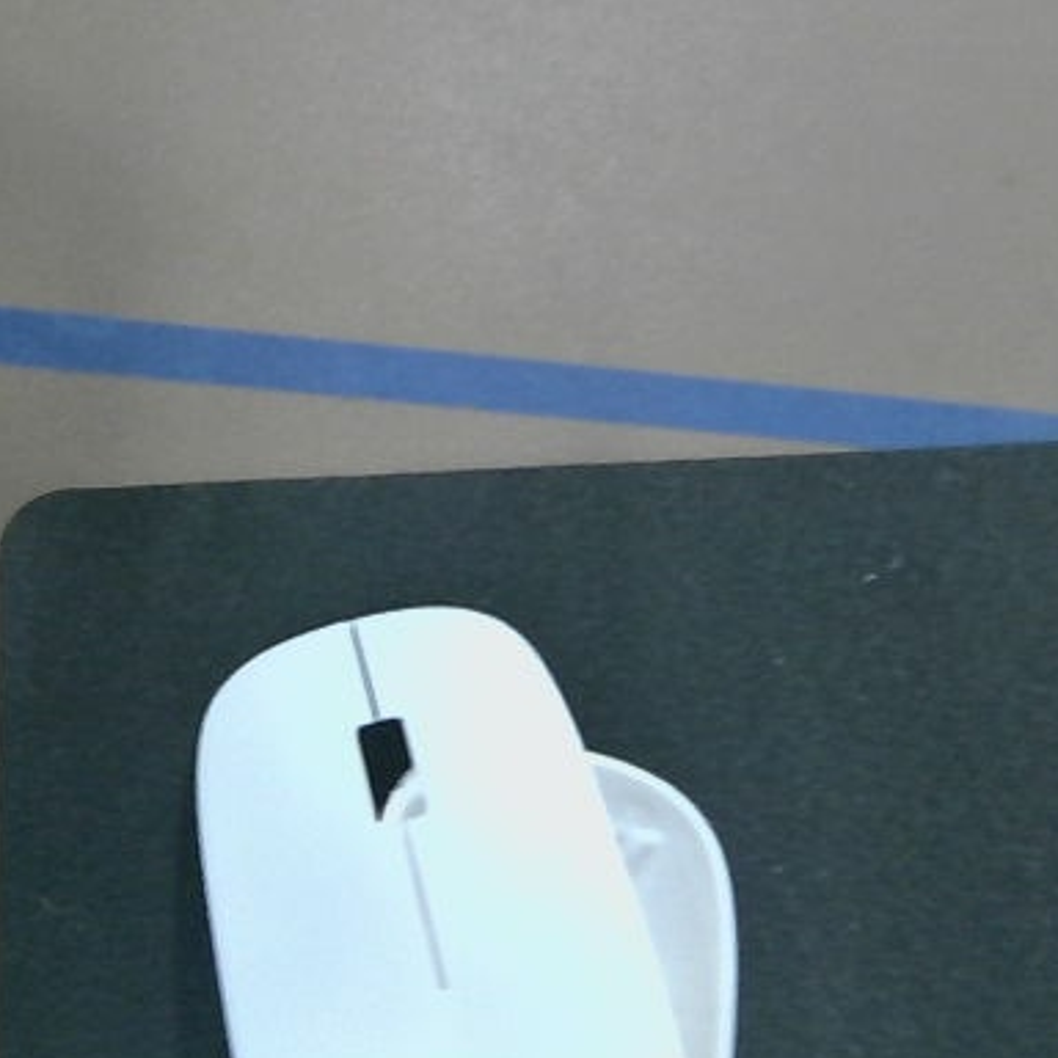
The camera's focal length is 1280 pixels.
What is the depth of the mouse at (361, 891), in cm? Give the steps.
Actual span ≈ 6.3 cm
Edges: (210, 915), (621, 852)
Span in pixels = sqrt((621 - 210)^2 + (915 - 852)^2) = 416 px
Distance = focal length * actual span / span in pixels = 1280 * 6.3 / 416 = 19.4 cm
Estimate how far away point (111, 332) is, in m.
0.23
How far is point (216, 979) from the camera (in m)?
0.21
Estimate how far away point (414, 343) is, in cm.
24.3
